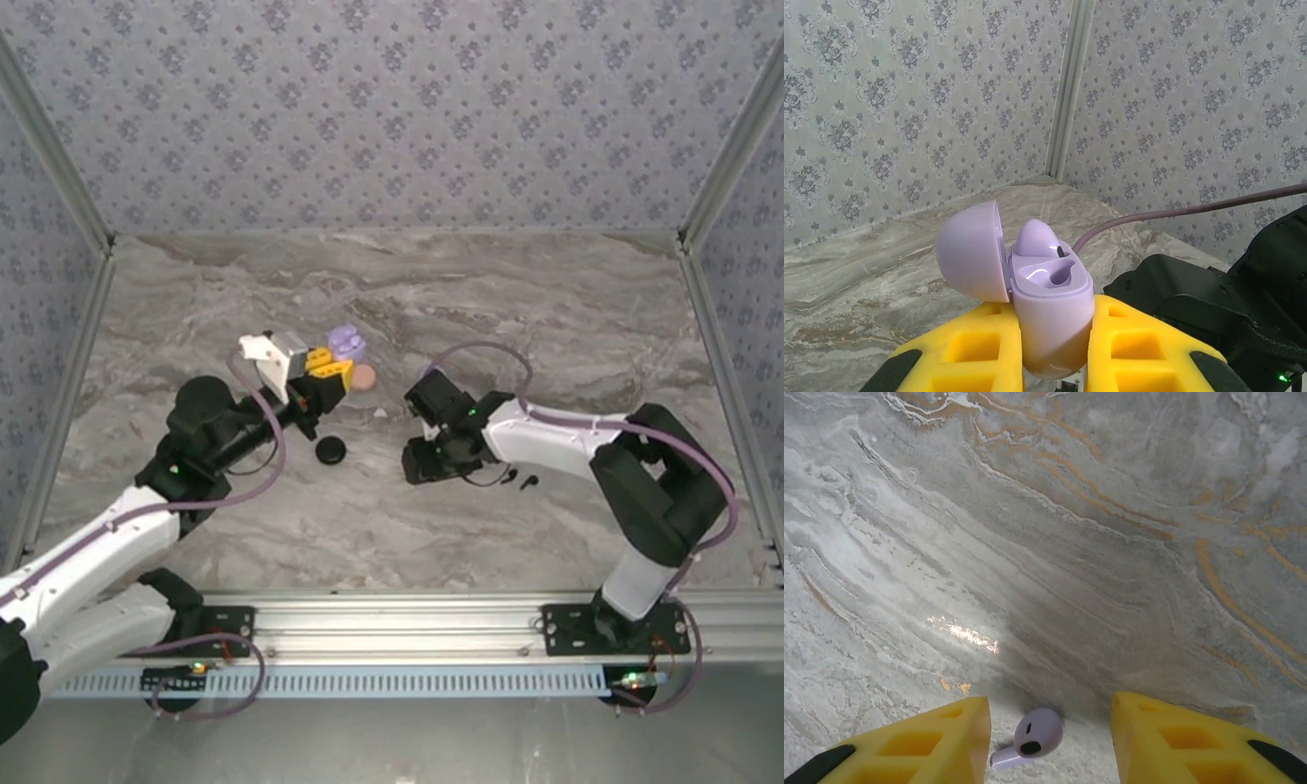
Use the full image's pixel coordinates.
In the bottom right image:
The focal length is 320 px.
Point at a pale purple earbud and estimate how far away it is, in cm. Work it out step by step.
Pixel: (1033, 735)
Edges: (1014, 731), (1044, 755)
Apparent size = √((1044 − 1014)² + (755 − 731)²) = 38 px
Actual size ≈ 1.2 cm
Distance from the camera = focal length × actual size ÷ apparent size = 320 × 1.2 ÷ 38 = 10.1 cm
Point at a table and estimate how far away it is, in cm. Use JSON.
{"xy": [1111, 514], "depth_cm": 8.7}
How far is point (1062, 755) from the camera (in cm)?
10.6
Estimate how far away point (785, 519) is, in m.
0.114
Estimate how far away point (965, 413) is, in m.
0.091
